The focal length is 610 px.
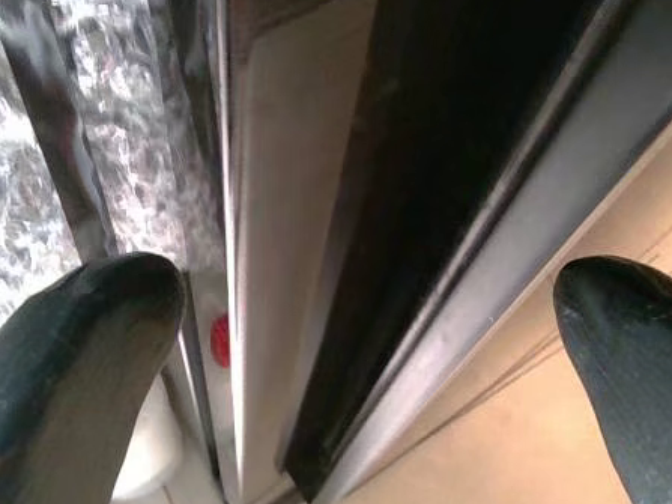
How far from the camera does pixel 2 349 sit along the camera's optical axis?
6.6 centimetres

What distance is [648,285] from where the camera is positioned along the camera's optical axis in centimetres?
8.3

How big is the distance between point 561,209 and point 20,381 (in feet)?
0.300

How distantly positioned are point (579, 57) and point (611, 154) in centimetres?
1.6

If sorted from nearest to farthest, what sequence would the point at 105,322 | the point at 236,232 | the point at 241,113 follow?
the point at 105,322 → the point at 241,113 → the point at 236,232

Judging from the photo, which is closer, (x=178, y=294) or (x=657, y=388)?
(x=657, y=388)

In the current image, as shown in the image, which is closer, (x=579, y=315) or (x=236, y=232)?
(x=579, y=315)

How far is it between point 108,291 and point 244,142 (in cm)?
3.5

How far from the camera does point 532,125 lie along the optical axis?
0.109 m

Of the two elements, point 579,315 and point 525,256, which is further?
point 525,256

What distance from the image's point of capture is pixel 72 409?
0.068 metres

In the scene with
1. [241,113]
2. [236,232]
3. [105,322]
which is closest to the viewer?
[105,322]

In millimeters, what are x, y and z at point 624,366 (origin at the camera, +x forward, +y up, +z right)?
(83, -15, 38)

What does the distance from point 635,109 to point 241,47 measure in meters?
0.061

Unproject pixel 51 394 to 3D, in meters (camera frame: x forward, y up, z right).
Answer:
(0.063, -0.015, -0.030)

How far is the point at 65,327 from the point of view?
0.224 ft

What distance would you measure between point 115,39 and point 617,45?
0.265 feet

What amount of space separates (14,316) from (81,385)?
0.64 inches

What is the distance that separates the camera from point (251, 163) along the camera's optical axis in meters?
0.105

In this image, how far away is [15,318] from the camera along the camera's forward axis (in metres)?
0.075

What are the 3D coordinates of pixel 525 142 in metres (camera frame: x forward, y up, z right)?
(0.112, 0.020, 0.035)

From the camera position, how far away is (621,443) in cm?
8.3

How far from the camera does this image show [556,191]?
0.110m
